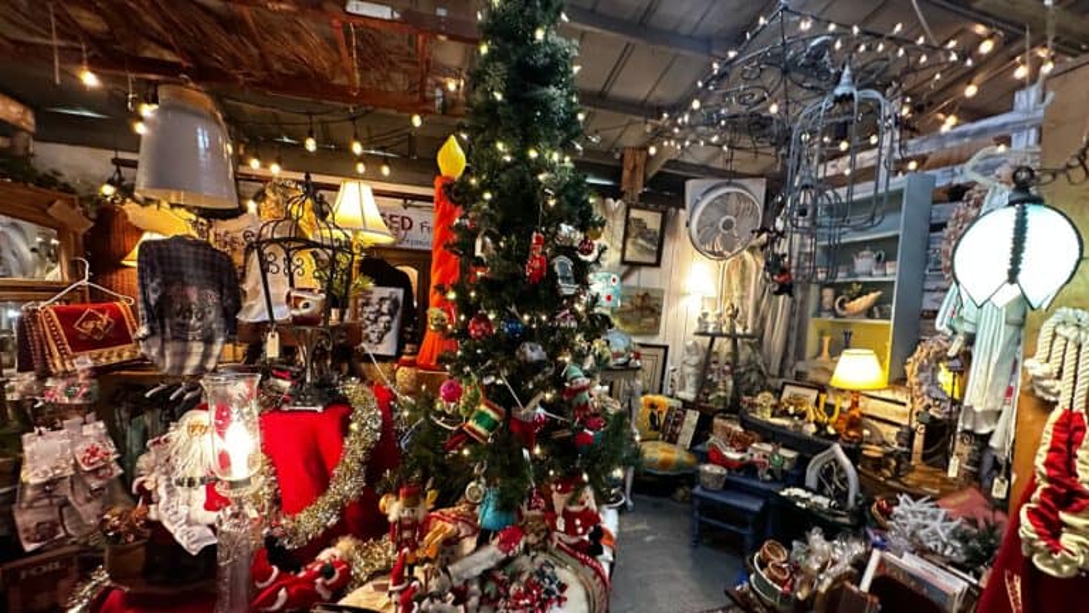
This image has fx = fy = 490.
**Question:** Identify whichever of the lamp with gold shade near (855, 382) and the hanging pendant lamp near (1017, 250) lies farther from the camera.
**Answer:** It's the lamp with gold shade.

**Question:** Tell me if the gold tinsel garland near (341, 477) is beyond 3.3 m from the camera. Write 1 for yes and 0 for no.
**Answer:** 0

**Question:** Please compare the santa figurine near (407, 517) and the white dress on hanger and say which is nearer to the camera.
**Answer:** I'd say the santa figurine.

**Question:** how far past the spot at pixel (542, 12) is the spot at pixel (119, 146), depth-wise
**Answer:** Something like 1.30 m.

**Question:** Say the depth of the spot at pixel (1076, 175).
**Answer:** It's about 1.36 m away.

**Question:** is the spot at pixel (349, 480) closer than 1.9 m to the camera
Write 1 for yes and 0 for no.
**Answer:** 1

